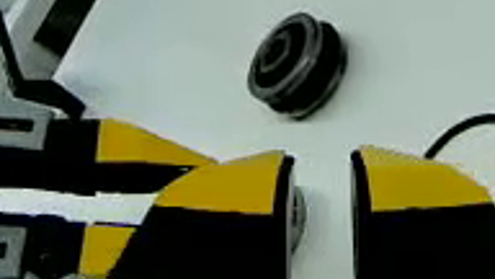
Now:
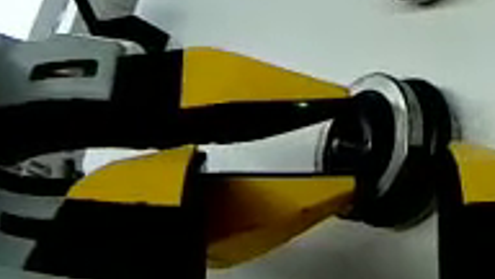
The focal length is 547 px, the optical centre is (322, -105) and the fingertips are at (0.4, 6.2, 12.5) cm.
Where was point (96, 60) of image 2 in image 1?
[33, 120]
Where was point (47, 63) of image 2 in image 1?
out of view
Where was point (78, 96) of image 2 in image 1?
[17, 146]
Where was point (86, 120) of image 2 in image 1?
[21, 165]
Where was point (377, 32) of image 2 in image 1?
[256, 134]
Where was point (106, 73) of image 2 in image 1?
[40, 131]
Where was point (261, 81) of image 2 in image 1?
[158, 150]
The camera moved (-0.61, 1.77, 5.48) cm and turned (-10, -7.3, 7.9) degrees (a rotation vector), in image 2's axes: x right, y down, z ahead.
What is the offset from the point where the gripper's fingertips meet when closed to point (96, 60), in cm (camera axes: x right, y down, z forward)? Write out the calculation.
Same point in image 1: (33, 120)
Lens distortion: too large to triangulate
Depth ≈ 15.5 cm
Right of the camera ≈ -7.0 cm
Down from the camera ≈ 5.2 cm
Offset = (right, down, depth) − fingertips = (-7.0, 5.2, 15.5) − (0.4, 6.2, 12.5) = (-7.4, -1.0, 3.0) cm
Between the fingers? no
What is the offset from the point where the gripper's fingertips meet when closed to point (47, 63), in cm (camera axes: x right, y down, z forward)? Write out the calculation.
Same point in image 1: out of view, so can't triangulate
Depth ≈ 15.5 cm
Right of the camera ≈ -8.9 cm
Down from the camera ≈ 5.4 cm
Offset = (right, down, depth) − fingertips = (-8.9, 5.4, 15.5) − (0.4, 6.2, 12.5) = (-9.3, -0.8, 3.0) cm
Between the fingers? no
